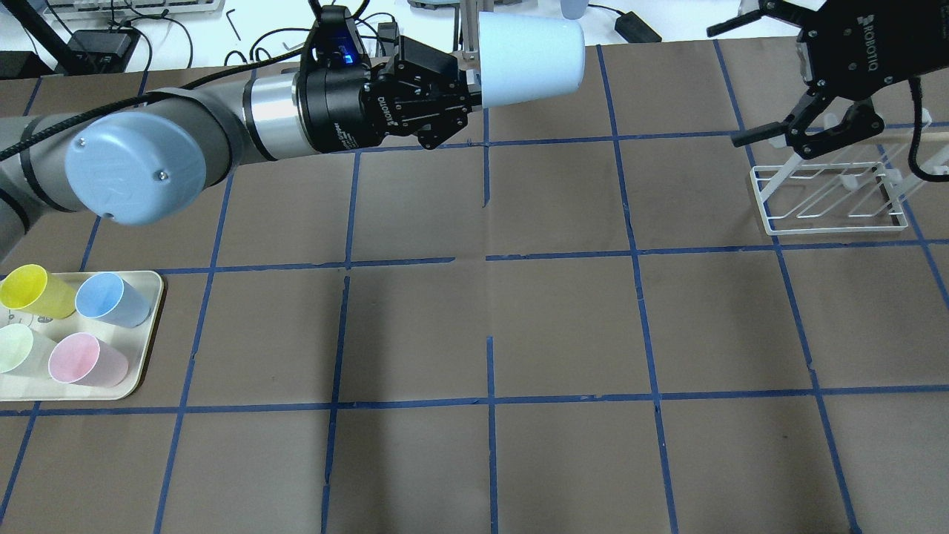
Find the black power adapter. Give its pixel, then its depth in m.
(632, 29), 1.155 m
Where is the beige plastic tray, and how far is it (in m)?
(61, 331), 0.866 m
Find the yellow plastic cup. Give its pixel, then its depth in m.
(33, 288), 0.853 m
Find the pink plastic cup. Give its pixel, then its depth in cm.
(75, 357), 80.5 cm
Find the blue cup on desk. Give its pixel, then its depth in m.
(570, 9), 1.187 m
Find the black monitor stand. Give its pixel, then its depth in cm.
(13, 64), 118.1 cm
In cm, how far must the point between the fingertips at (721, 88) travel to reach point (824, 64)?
7.2
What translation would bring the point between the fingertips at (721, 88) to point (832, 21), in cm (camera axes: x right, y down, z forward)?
5.6, -3.0, -5.4
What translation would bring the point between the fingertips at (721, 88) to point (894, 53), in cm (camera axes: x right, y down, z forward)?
9.8, -0.5, -5.8
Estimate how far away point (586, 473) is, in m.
0.738
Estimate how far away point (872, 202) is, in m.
0.876
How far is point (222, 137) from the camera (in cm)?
43.3
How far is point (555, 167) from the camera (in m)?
0.950
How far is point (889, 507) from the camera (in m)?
0.700
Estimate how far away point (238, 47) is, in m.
1.222
